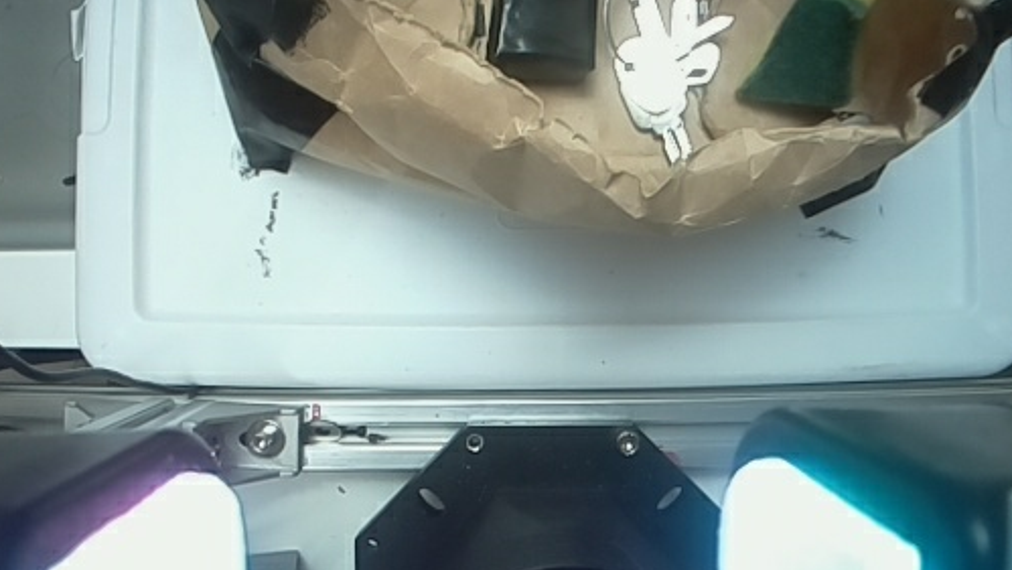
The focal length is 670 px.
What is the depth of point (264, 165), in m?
0.289
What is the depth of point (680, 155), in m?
0.284
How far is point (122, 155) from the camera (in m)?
0.291
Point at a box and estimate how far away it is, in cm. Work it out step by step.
Location: (544, 13)
Opposite edges: (493, 13), (595, 25)
Size in the image = sqrt((595 - 493)^2 + (25 - 13)^2) = 103 px
Real size: about 4.2 cm
Depth = focal length * real size / size in the image = 670 * 4.2 / 103 = 27.3 cm
